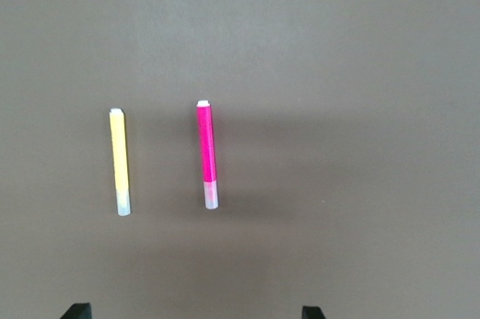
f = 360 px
From the camera's view, which of left or right makes the statement 'the yellow pen at (117,117) lies to the ___ of the magenta pen at (204,108)' true? Answer: Left.
If I want to set a napkin beside the yellow pen at (117,117) on the side facing the magenta pen at (204,108), which side of the yellow pen at (117,117) is that in the image, right or left? Answer: Right.
